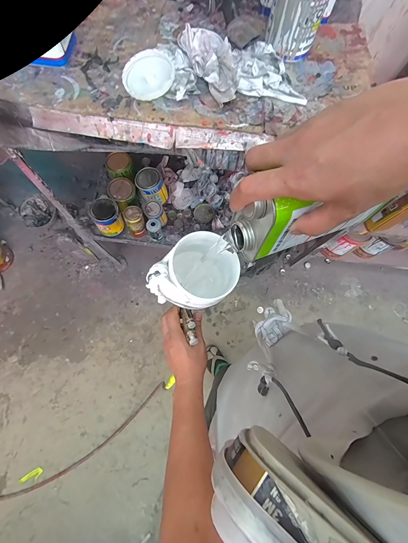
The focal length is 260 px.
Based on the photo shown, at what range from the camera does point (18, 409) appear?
1255 millimetres

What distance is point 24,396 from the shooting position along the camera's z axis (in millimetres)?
1268

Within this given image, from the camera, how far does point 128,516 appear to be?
43.64 inches

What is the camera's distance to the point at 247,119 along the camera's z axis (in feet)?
1.629

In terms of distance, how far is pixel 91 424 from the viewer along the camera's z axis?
124.0 centimetres

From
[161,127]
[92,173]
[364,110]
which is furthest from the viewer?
[92,173]

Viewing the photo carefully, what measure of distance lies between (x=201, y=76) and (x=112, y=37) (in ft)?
0.709

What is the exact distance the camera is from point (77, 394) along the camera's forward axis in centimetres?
127.5

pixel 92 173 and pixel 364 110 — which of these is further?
pixel 92 173

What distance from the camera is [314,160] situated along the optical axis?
186 millimetres

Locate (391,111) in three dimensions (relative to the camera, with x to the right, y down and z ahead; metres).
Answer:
(0.116, -0.099, 0.160)

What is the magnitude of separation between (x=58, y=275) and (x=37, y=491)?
3.291 ft

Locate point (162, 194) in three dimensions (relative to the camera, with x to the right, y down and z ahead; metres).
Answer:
(-0.170, -0.318, 1.064)

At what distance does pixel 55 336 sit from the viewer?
1.368 metres

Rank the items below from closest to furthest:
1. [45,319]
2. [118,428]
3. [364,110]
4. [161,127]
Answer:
[364,110] → [161,127] → [118,428] → [45,319]

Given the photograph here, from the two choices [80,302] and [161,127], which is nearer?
[161,127]

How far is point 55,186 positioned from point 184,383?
1616 millimetres

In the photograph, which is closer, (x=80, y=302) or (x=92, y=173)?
(x=80, y=302)

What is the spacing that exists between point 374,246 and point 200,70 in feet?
3.545

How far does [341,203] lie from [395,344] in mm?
1574

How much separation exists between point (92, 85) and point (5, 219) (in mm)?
1370

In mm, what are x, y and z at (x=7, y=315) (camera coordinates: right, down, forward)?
(-1061, 239, 1400)

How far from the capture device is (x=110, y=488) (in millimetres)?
1146
